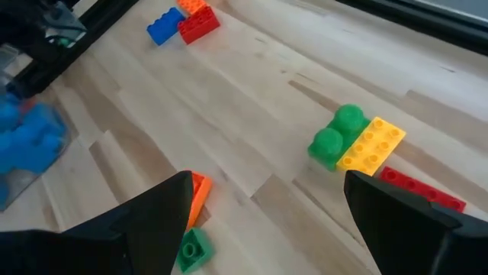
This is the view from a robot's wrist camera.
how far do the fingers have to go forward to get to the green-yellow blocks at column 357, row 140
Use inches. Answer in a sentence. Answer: Along the tool axis, the green-yellow blocks at column 357, row 140 sits beyond the tool tip by 5.0 inches.
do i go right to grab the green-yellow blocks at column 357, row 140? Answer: yes
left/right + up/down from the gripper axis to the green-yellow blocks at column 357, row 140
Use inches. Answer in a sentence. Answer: The in-plane displacement from the gripper axis to the green-yellow blocks at column 357, row 140 amounts to 3.8 inches right and 1.2 inches down.
